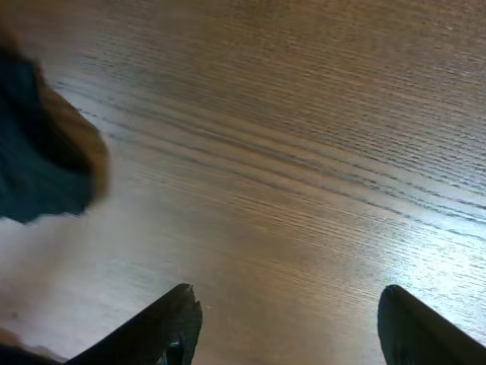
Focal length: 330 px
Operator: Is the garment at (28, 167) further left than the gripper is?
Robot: yes
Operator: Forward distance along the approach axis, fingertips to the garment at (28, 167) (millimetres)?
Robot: Approximately 144 mm.
